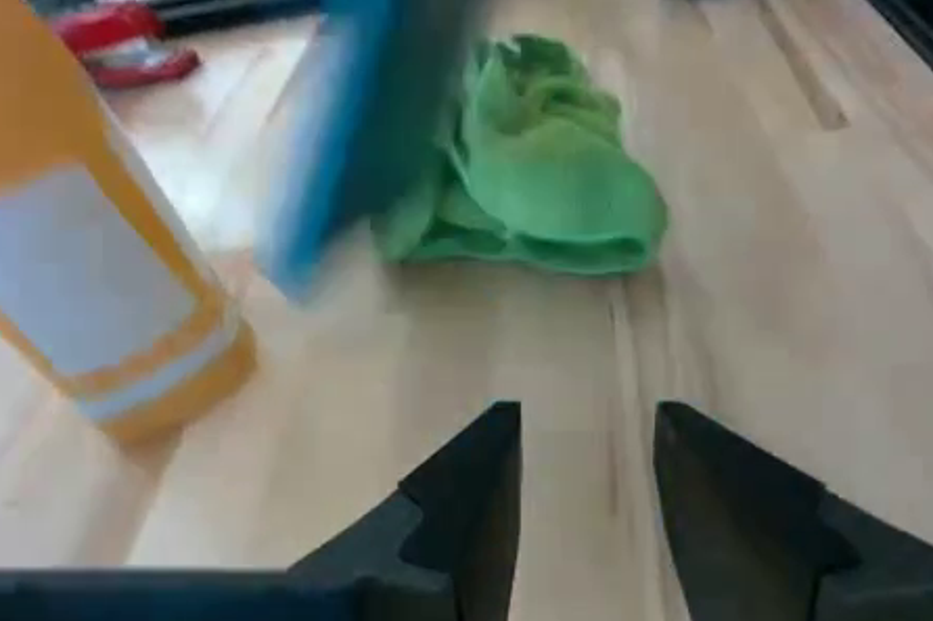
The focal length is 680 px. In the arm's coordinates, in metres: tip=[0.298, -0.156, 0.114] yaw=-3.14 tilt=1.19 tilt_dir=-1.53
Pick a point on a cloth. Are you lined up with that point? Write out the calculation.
Cloth: at (536, 197)
Spot straight below the gripper: below the picture
Offset right in the picture ≈ -0.015 m
Offset up in the picture ≈ 0.197 m
Picture right, in the arm's axes = (cos(yaw), sin(yaw)) = (cos(-3.14), sin(-3.14)) = (-1.000, -0.002)
Picture up, in the arm's axes = (-sin(yaw), cos(yaw)) = (0.002, -1.000)
Move = offset right · picture right + offset up · picture up = -0.015 · (-1.000, -0.002) + 0.197 · (0.002, -1.000) = (0.015, -0.197) m
New position = tip + move = (0.298, -0.156) + (0.015, -0.197) = (0.313, -0.353) m
Distance to move = √(0.015² + (-0.197)²) = 0.198 m
Lined up (within 0.02 m)? 0.198 ≥ 0.02, so no
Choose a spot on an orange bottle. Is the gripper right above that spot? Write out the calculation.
Orange bottle: at (3, 180)
Spot straight below the gripper: below the picture
Offset right in the picture ≈ -0.182 m
Offset up in the picture ≈ 0.120 m
Picture right, in the arm's axes = (cos(yaw), sin(yaw)) = (cos(-3.14), sin(-3.14)) = (-1.000, -0.002)
Picture up, in the arm's axes = (-sin(yaw), cos(yaw)) = (0.002, -1.000)
Move = offset right · picture right + offset up · picture up = -0.182 · (-1.000, -0.002) + 0.120 · (0.002, -1.000) = (0.182, -0.120) m
New position = tip + move = (0.298, -0.156) + (0.182, -0.120) = (0.480, -0.276) m
Distance to move = √(0.182² + (-0.120)²) = 0.218 m
Lined up (within 0.02 m)? 0.218 ≥ 0.02, so no
